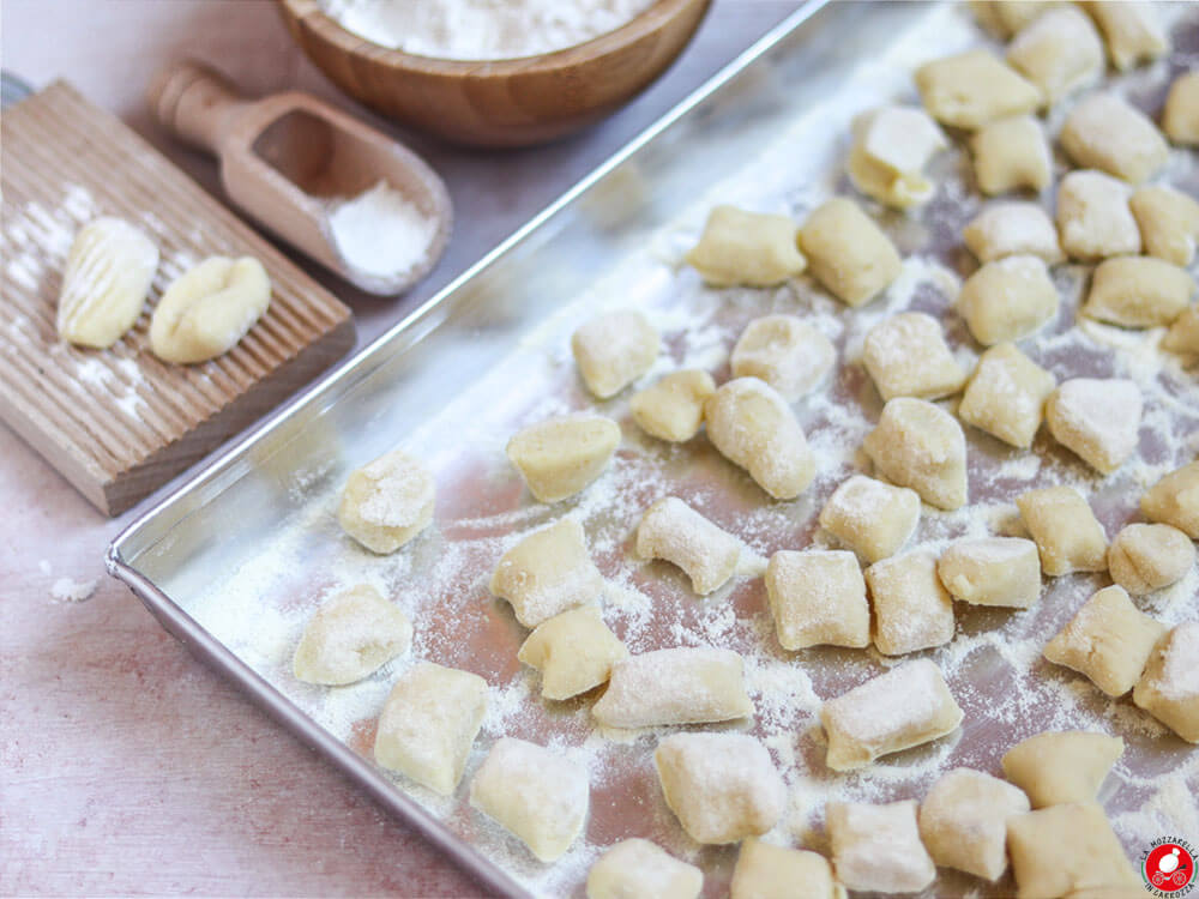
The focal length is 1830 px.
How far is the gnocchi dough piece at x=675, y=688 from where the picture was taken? Close to 15.8 in.
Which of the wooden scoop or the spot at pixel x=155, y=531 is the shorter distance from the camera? The spot at pixel x=155, y=531 is nearer the lens.
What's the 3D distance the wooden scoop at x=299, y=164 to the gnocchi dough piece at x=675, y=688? I get 7.4 in.
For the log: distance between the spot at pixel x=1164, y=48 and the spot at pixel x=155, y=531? Straight line: 12.8 in.
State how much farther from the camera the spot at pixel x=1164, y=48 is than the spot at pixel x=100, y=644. That's about 4.0 in.
